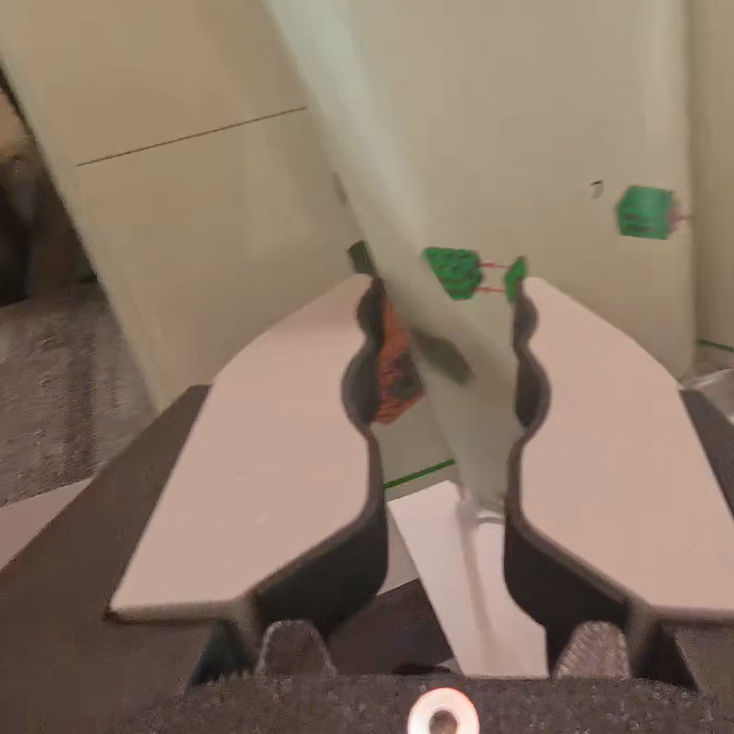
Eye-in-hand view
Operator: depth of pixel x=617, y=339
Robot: I'd estimate 10.0cm.
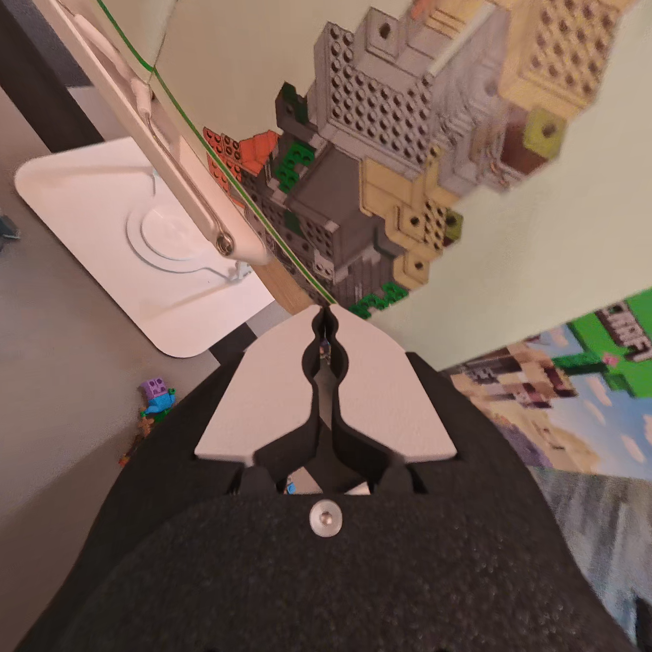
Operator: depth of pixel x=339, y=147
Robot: I'd estimate 10.3cm.
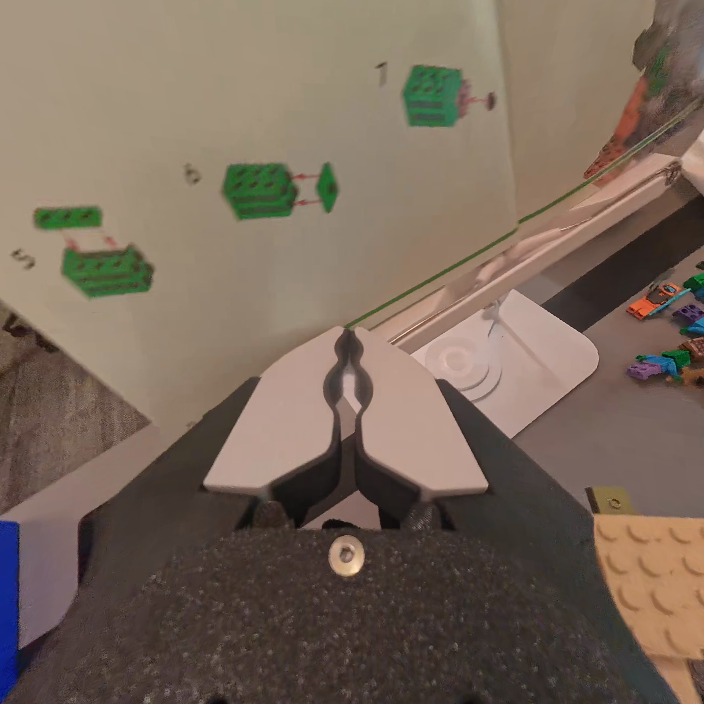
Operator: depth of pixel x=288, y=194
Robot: I'd estimate 10.2cm.
